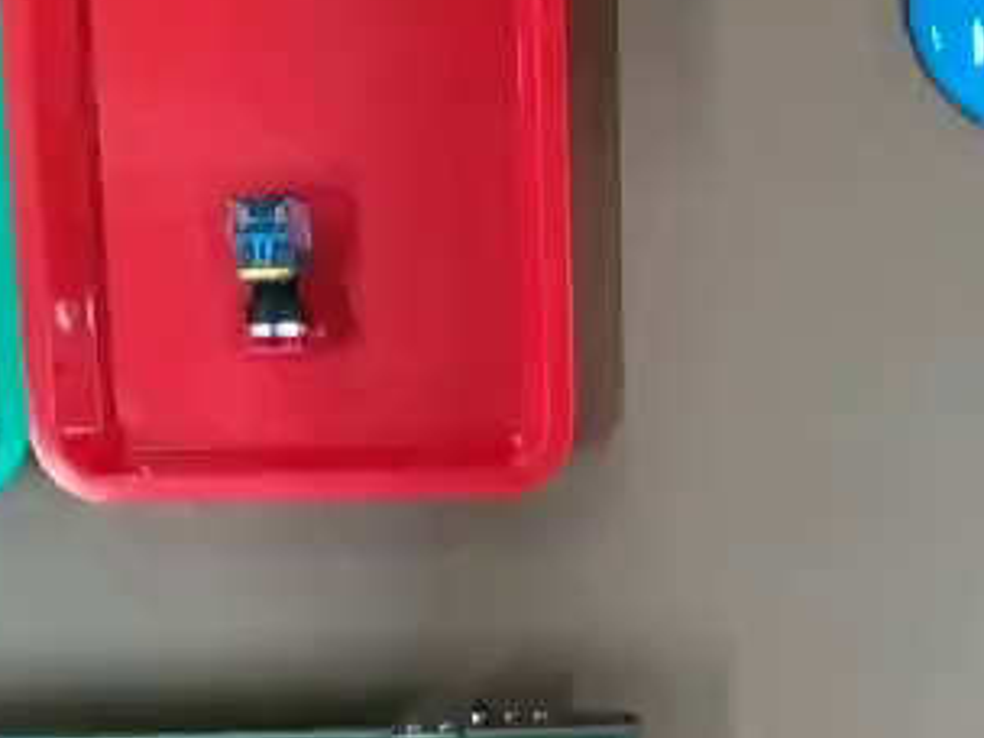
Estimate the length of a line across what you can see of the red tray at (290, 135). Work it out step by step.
True size ~ 25.7 cm
Edges: (16, 142), (563, 129)
Size in pixels = sqrt((563 - 16)**2 + (142 - 129)**2) = 547 px
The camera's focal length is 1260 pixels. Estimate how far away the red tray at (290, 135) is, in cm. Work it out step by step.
Distance from the camera = focal length * true size / size in pixels = 1260 * 25.7 / 547 = 59.2 cm
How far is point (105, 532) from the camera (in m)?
0.636
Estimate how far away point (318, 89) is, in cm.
60.6
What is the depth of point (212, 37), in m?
0.604
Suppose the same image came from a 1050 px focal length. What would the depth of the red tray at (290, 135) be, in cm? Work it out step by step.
Distance from the camera = focal length * true size / size in pixels = 1050 * 25.7 / 547 = 49.3 cm
